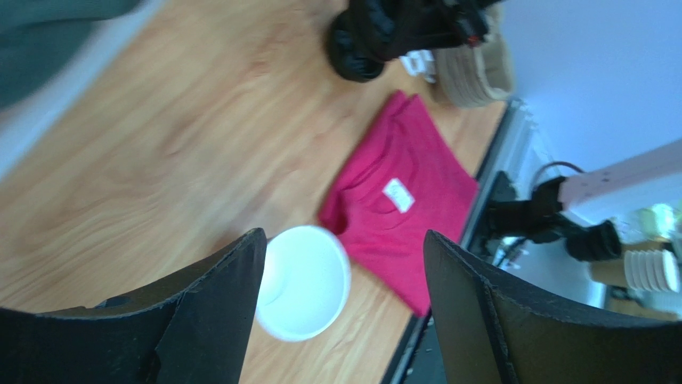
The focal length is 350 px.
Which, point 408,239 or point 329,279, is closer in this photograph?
point 329,279

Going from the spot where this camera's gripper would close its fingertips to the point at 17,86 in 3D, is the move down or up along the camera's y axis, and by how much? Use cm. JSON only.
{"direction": "up", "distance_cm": 7.0}

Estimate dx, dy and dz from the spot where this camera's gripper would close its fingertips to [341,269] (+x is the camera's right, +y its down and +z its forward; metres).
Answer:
(-0.003, 0.045, 0.151)

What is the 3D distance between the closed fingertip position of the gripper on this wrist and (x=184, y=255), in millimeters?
217

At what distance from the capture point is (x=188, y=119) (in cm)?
32.3

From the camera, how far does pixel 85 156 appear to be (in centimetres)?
27.1

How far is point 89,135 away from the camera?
0.898 ft

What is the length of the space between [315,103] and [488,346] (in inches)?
14.61

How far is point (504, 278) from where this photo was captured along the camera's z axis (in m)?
0.093

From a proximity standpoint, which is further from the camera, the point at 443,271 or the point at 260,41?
the point at 260,41

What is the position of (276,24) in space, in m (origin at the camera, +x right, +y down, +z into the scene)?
(-0.079, -0.194, 0.392)

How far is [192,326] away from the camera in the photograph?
8.0 centimetres

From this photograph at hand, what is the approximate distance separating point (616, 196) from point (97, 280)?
0.562 meters

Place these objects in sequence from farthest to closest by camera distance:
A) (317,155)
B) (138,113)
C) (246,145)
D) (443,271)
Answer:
(317,155), (246,145), (138,113), (443,271)

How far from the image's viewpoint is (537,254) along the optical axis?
28.16 inches

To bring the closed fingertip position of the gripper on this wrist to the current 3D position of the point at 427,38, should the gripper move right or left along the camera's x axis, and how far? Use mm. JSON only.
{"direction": "right", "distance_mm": 81}

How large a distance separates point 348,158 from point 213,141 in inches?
6.54

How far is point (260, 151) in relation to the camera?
0.365m

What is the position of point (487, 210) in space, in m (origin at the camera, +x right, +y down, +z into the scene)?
(0.249, 0.027, 0.606)

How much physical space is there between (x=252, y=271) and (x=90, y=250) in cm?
21.4

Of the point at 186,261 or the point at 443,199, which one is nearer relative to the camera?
the point at 186,261

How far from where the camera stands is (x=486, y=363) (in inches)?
3.27

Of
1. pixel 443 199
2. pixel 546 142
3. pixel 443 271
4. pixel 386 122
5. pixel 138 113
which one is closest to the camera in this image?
pixel 443 271

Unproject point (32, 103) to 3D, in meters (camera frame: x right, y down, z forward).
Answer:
(-0.158, -0.046, 0.172)

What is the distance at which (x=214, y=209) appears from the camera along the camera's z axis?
0.329m

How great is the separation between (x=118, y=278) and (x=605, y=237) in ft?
2.929

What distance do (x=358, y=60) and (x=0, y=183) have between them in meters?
0.340
